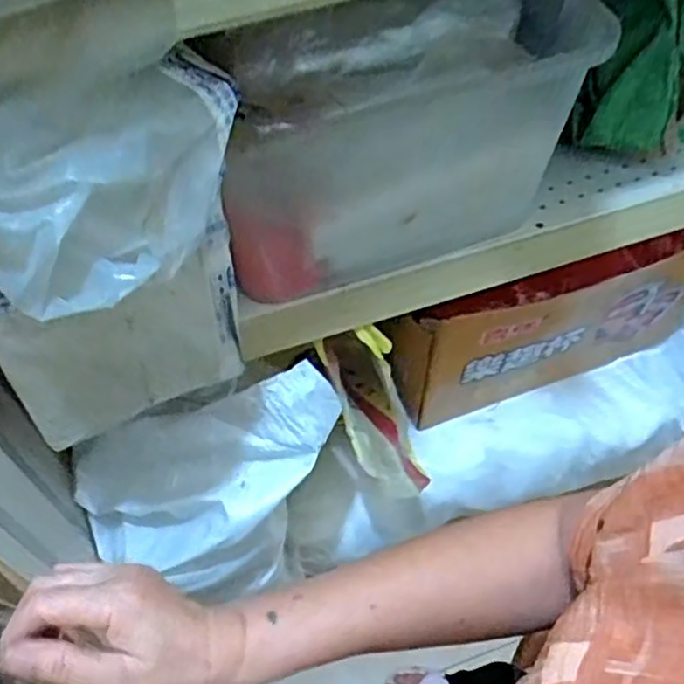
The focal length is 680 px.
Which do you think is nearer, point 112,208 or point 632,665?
point 632,665

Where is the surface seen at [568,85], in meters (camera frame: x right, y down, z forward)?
(0.195, -0.219, 0.649)

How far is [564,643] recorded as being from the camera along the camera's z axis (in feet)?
1.005

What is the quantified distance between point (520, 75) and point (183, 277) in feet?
1.096

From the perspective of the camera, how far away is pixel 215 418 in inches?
28.51

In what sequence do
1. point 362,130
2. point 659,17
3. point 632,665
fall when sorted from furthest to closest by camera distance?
1. point 659,17
2. point 362,130
3. point 632,665

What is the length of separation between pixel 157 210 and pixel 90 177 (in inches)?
2.18

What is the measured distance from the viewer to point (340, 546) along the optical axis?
104.9 centimetres

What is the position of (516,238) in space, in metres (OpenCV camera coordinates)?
(0.191, -0.109, 0.793)

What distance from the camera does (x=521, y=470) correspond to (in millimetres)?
1101

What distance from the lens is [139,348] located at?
0.569 metres

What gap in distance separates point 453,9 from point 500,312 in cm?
35.8

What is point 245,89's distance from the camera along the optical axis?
669 mm

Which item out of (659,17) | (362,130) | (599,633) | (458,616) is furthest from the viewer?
(659,17)

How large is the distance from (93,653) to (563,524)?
0.271m

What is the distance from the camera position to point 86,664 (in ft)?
1.012

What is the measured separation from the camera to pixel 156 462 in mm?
783

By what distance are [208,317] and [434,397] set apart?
0.529 m

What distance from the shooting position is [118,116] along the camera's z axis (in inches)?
16.75

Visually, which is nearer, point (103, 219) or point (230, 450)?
point (103, 219)

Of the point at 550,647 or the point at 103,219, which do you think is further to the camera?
the point at 103,219

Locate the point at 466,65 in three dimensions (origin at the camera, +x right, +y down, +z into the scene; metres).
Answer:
(0.108, -0.241, 0.656)

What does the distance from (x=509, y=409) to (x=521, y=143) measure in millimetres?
509
